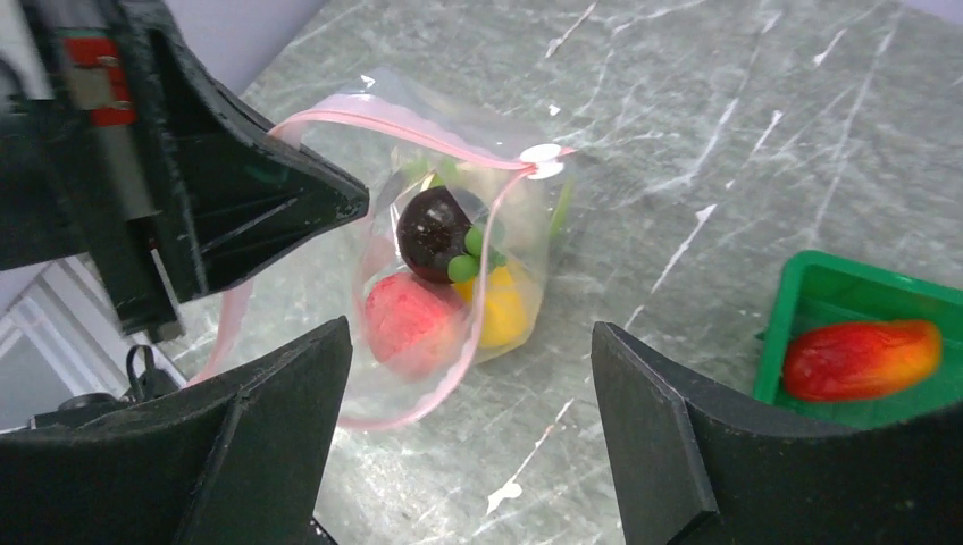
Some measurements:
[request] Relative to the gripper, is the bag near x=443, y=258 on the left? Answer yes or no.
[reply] yes
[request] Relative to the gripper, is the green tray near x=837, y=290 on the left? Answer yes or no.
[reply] no
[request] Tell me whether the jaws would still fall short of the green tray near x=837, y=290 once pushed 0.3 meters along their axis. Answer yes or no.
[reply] no
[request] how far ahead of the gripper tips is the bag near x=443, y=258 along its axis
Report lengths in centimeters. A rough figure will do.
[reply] About 12 centimeters along the axis.
